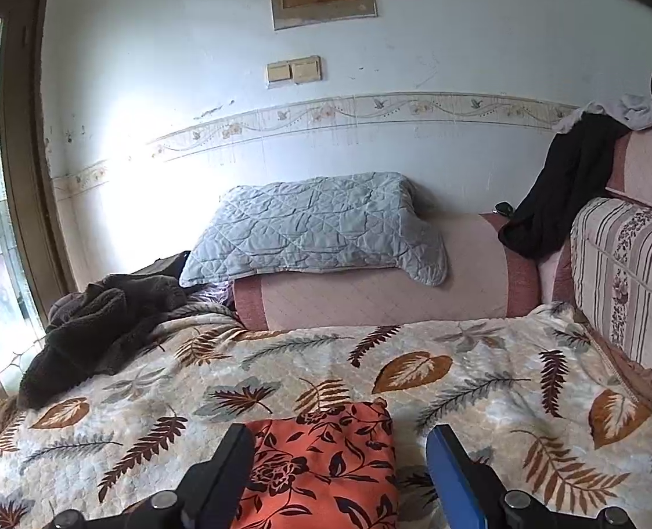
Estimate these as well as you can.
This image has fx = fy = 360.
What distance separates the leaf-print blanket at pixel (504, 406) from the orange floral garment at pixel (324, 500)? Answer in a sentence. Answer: The Euclidean distance from the leaf-print blanket at pixel (504, 406) to the orange floral garment at pixel (324, 500) measures 329 mm.
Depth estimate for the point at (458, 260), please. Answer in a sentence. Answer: The distance from the camera to the point at (458, 260) is 842 mm.
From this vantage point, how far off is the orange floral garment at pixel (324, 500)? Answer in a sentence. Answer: The z-distance from the camera to the orange floral garment at pixel (324, 500) is 307 mm.
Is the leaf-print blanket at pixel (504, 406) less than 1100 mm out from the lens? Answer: Yep
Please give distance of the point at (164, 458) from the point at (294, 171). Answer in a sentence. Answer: A string stretched from the point at (164, 458) to the point at (294, 171) would measure 897 mm.
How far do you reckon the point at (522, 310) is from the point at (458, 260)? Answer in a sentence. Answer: Going straight from the point at (522, 310) to the point at (458, 260) covers 217 mm.
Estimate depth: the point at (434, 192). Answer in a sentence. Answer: The camera sees the point at (434, 192) at a depth of 1069 mm.
